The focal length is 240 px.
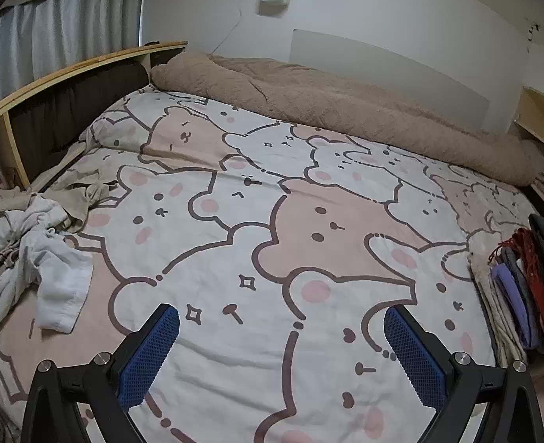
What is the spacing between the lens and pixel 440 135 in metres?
0.815

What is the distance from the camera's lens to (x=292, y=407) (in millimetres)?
223

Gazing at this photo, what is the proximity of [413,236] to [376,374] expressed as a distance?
341mm

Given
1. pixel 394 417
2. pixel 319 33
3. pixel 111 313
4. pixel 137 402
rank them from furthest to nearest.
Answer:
pixel 319 33
pixel 111 313
pixel 394 417
pixel 137 402

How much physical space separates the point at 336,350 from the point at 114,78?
104.1 cm

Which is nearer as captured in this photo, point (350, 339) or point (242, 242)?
point (350, 339)

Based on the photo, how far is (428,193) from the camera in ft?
2.076

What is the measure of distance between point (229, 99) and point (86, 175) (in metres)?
0.599

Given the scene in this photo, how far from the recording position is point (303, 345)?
0.957ft

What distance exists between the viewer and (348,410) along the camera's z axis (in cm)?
21.9

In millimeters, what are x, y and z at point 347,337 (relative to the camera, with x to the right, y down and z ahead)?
(106, 163, 303)

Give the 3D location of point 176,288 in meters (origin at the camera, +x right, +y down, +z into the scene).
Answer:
(-0.150, 0.102, 0.346)

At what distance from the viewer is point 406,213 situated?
54.5 cm

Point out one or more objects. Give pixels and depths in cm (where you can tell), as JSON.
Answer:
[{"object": "bear-print bedspread", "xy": [281, 218], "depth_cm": 49.0}, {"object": "brown rolled blanket", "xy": [344, 111], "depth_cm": 85.0}, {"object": "white garment", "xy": [65, 293]}]

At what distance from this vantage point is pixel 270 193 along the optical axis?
21.68 inches

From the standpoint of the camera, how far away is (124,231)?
0.420 metres

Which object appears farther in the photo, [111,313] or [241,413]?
[111,313]

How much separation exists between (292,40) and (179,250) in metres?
1.100
